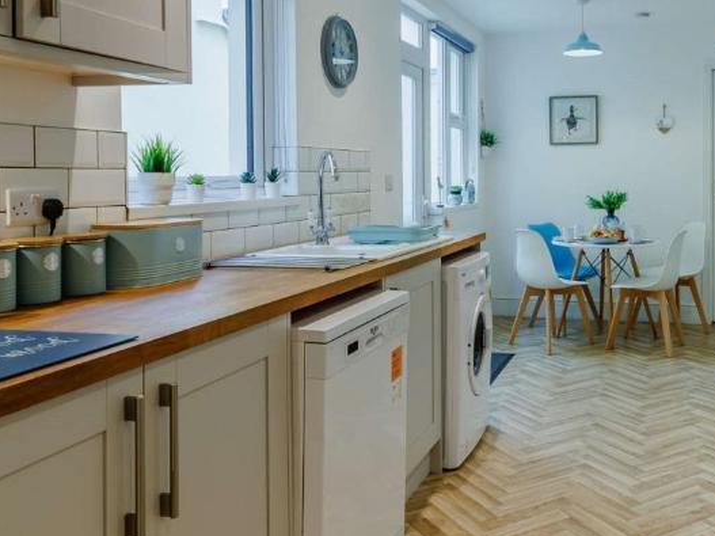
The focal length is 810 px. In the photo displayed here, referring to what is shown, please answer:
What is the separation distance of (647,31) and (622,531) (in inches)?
187

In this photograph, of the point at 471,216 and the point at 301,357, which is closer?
the point at 301,357

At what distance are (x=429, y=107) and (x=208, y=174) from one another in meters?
2.77

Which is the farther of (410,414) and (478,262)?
(478,262)

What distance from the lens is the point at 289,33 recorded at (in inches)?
129

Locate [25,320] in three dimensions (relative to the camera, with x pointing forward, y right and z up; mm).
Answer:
(1586, -618, -95)

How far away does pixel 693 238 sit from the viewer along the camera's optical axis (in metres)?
5.64

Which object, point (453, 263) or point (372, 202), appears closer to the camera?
point (453, 263)

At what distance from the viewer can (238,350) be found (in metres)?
1.66

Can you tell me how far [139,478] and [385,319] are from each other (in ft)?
3.24

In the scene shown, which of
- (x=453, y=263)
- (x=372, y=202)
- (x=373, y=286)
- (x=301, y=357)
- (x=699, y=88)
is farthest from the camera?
(x=699, y=88)

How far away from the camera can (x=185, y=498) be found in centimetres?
149

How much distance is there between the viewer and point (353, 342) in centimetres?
201

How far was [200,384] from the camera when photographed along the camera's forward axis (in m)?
1.52

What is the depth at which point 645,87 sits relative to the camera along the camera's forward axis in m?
6.30

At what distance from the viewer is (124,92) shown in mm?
2452

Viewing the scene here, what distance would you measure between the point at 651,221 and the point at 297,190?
3998 millimetres

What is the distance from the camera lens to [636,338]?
18.8 ft

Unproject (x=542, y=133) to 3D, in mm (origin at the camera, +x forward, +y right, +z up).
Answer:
(6663, 1566, 1142)

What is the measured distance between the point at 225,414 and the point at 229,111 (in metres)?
1.80

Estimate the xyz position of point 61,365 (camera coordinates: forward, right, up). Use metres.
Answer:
(1.20, -0.41, -0.14)

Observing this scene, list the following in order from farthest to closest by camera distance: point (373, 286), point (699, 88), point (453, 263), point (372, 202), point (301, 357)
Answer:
point (699, 88) > point (372, 202) > point (453, 263) > point (373, 286) > point (301, 357)

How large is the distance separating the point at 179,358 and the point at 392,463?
1043 mm
